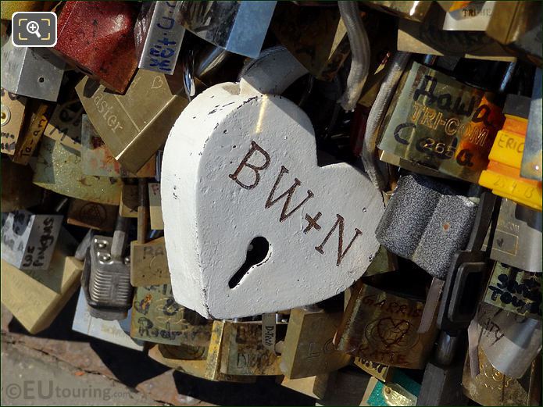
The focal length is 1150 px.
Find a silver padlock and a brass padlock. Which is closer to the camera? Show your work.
Silver padlock: at (108, 275), depth ≈ 65.5 cm
Brass padlock: at (441, 123), depth ≈ 50.0 cm
Comparison: 50.0 < 65.5
Answer: brass padlock
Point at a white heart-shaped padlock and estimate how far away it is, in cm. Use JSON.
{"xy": [259, 206], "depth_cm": 52.2}
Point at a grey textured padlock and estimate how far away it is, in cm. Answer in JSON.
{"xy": [426, 223], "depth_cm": 52.1}
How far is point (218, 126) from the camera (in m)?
0.50
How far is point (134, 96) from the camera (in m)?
0.58
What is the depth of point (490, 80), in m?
0.52
